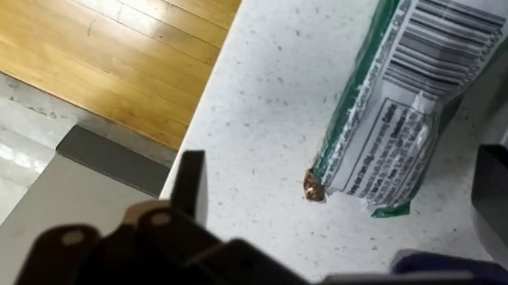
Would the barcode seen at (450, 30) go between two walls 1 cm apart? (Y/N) N
